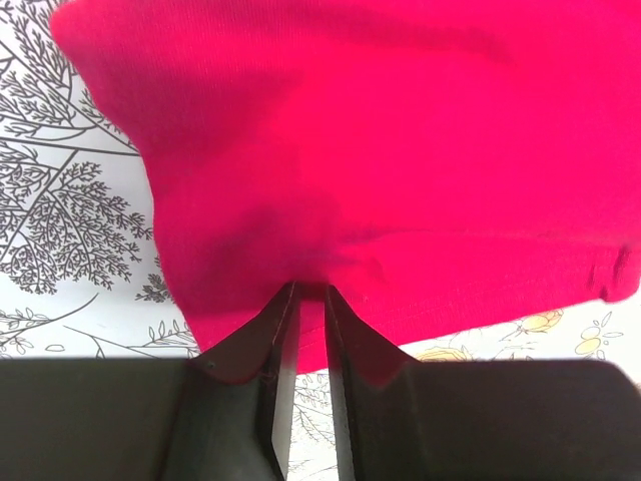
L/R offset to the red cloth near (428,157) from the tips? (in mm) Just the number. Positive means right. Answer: +39
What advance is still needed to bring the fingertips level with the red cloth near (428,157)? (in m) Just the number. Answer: 0.021
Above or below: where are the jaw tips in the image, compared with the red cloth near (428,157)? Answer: below
